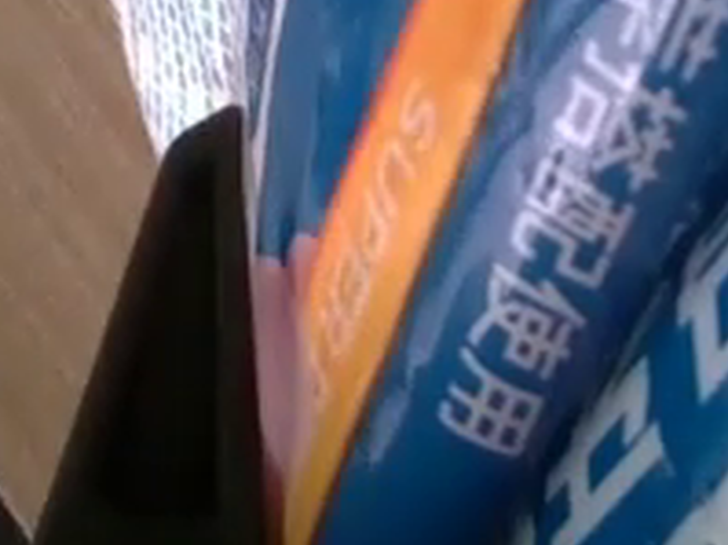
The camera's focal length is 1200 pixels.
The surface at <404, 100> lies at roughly 2.8 inches from the camera.
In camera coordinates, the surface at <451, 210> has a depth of 2.6 inches.
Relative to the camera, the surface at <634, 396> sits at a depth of 2.5 inches.
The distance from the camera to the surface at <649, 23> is 2.2 inches.
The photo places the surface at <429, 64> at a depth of 2.7 inches.
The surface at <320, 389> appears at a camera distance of 3.0 inches.
